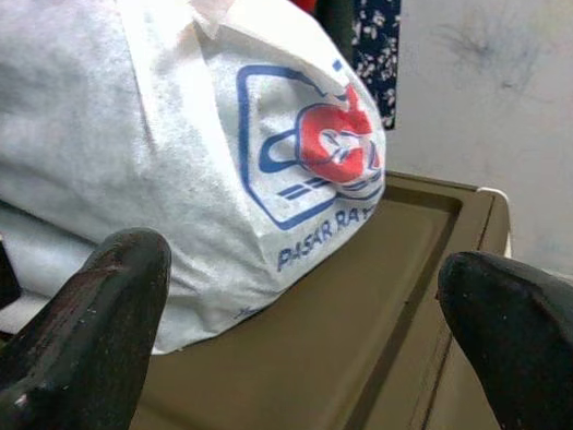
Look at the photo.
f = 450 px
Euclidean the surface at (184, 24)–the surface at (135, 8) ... 2.7 cm
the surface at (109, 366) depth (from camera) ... 6.6 cm
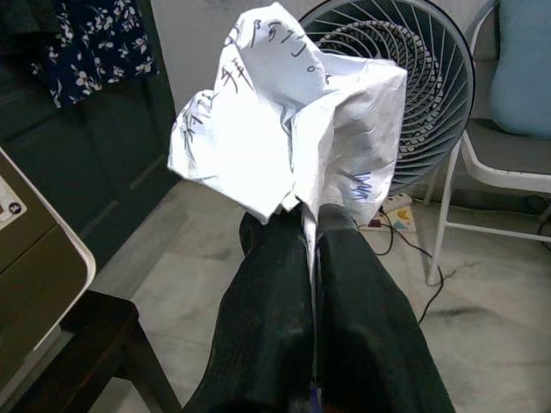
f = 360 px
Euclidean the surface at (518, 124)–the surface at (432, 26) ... 68.0 cm
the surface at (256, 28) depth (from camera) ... 8.9 cm
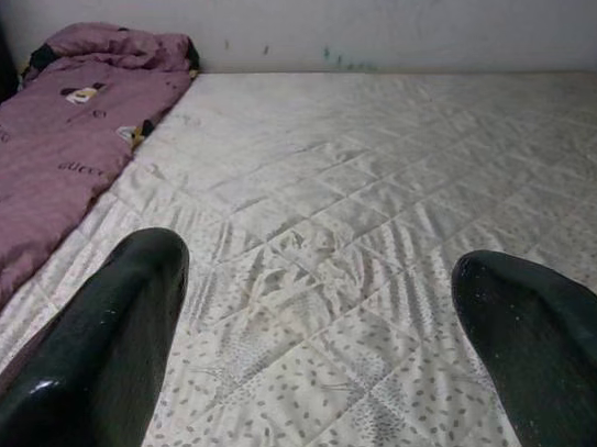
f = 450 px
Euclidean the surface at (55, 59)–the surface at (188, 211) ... 87.7 cm
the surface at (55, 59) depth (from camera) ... 131.0 cm
